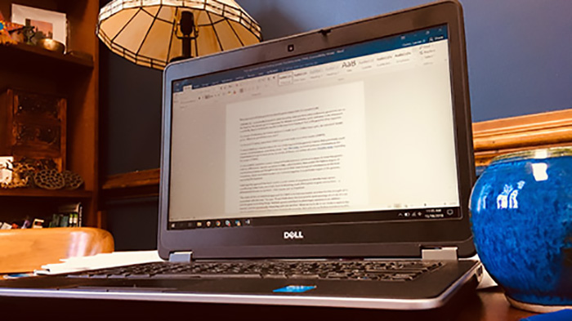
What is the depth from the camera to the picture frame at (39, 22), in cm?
183.7
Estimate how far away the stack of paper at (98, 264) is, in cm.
71.9
